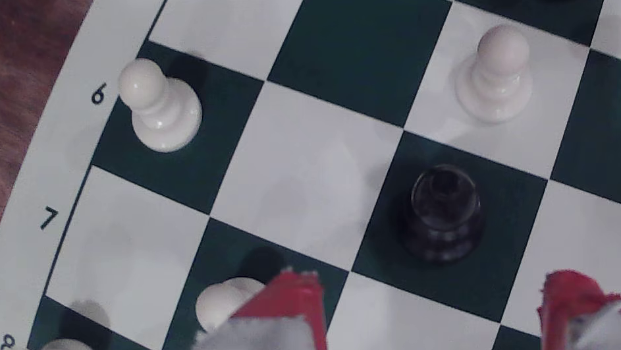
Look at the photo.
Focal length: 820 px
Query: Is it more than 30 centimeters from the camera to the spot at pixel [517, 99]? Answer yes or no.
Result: no
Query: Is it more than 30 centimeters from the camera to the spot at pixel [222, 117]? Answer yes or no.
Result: no
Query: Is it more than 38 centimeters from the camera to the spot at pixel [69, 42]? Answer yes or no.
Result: no
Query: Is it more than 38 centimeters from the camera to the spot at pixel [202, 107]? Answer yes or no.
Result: no
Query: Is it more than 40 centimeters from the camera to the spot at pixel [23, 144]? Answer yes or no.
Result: no
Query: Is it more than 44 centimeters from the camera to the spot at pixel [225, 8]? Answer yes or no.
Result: no
